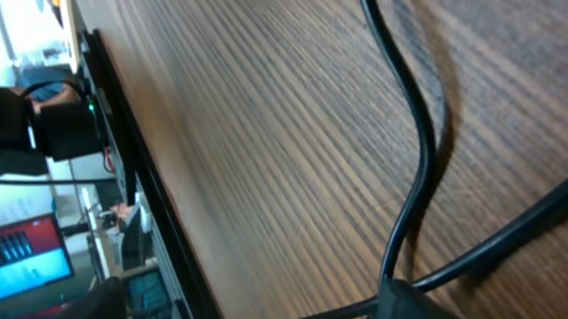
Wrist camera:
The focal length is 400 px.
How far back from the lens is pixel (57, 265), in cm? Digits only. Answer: 129.8
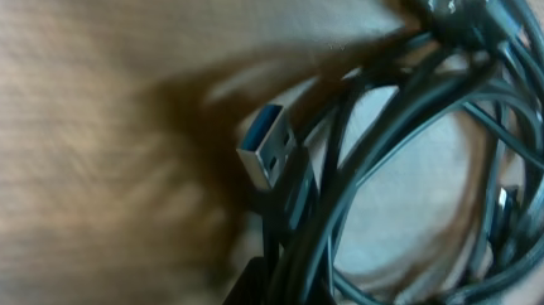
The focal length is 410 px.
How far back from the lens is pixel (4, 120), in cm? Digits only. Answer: 7.1
